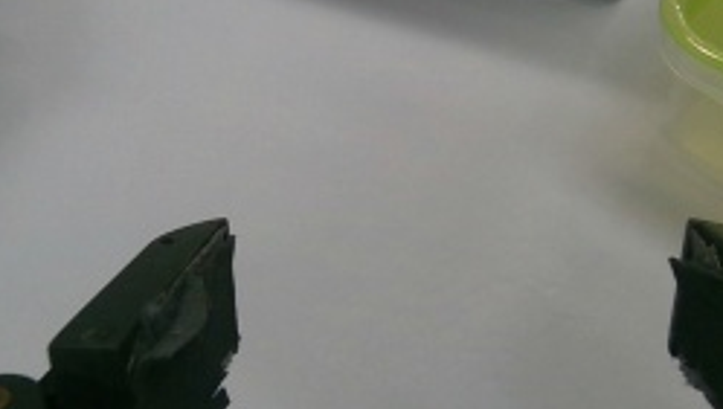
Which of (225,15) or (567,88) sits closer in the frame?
(567,88)

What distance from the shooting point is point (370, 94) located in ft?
0.741

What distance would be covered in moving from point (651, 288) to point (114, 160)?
0.179 metres

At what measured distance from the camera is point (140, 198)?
21.3cm

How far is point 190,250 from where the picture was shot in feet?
0.295

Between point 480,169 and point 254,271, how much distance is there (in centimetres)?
7.8

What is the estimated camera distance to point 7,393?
68 millimetres

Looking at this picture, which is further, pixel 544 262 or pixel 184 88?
pixel 184 88

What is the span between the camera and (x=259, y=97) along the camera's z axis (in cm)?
23.2

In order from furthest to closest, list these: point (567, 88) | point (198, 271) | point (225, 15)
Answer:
point (225, 15), point (567, 88), point (198, 271)

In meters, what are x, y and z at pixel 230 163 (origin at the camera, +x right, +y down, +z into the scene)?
(-0.044, -0.014, 0.216)

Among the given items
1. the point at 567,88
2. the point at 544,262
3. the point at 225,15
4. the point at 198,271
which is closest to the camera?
the point at 198,271

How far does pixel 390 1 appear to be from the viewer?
0.251 meters

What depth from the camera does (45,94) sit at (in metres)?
0.247

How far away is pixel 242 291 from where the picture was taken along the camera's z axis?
189 mm

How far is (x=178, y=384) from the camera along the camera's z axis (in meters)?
0.078

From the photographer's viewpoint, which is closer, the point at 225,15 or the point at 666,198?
the point at 666,198

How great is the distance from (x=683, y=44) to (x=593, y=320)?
0.250 feet

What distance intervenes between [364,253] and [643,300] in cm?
8.1

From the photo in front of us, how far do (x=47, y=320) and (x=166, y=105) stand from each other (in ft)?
0.283

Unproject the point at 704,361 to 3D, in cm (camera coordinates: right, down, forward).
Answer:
(5.0, 2.3, 8.8)

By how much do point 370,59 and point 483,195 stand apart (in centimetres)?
7.3

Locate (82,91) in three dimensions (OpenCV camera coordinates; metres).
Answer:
(-0.105, -0.043, 0.245)
